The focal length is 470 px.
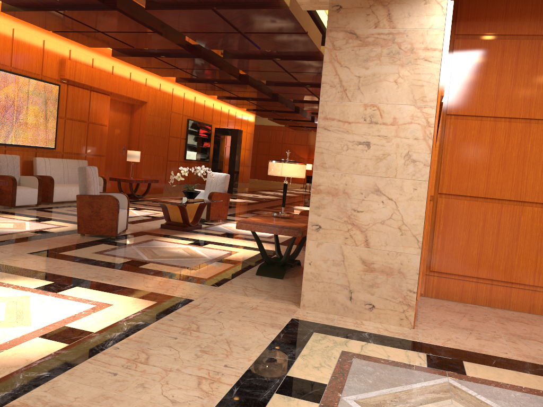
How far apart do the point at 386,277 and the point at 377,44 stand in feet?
6.27

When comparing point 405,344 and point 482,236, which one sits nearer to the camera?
point 405,344

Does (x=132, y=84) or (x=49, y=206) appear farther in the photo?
(x=132, y=84)

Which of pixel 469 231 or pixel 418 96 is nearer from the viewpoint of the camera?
pixel 418 96

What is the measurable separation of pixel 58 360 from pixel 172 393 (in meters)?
0.75

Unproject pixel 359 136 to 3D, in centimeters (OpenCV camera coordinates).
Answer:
(73, -40, 389)

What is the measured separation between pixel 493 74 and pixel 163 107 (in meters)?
11.5

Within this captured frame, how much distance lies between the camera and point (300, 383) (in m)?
2.65

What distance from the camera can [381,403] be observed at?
2.51 meters

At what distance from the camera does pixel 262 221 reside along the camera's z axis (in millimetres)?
5070

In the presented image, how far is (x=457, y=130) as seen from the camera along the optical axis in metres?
4.72

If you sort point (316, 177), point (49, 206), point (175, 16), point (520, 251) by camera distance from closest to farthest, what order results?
point (316, 177) < point (520, 251) < point (175, 16) < point (49, 206)

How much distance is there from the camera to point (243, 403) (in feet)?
7.79

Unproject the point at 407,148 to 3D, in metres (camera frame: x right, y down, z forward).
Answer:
(1.10, -0.29, 3.78)

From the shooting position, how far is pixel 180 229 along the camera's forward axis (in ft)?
25.5

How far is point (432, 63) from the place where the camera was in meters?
3.72

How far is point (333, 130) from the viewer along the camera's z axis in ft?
13.0

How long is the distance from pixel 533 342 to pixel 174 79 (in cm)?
1367

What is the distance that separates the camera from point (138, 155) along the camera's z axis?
484 inches

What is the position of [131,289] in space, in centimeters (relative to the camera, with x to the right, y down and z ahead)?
(-125, 93, 420)

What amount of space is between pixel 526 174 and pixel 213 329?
3310 mm

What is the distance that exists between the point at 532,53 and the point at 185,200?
17.9 feet

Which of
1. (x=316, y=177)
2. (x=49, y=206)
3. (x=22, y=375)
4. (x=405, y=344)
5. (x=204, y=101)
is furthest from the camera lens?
(x=204, y=101)
